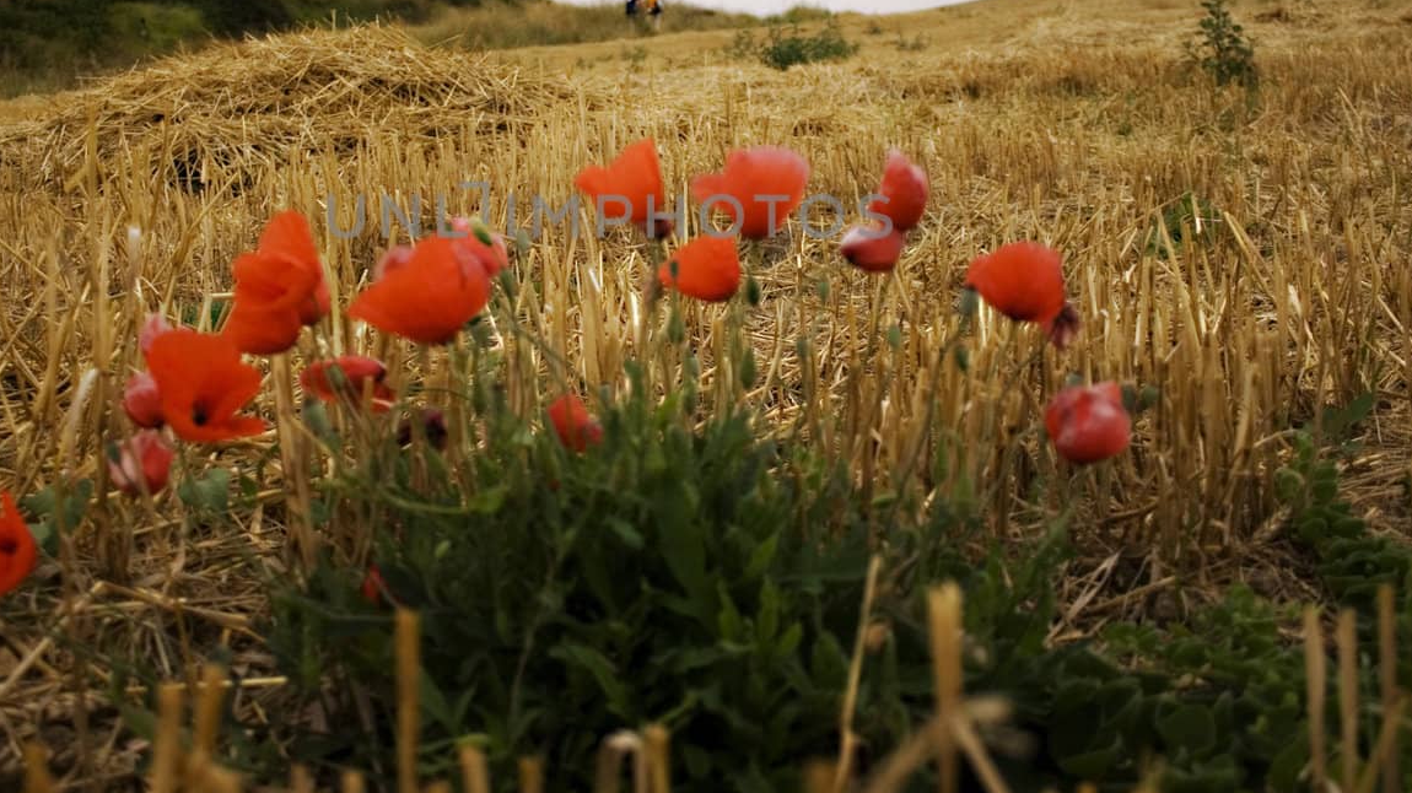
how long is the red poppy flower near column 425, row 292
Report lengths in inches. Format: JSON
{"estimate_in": 2.5}
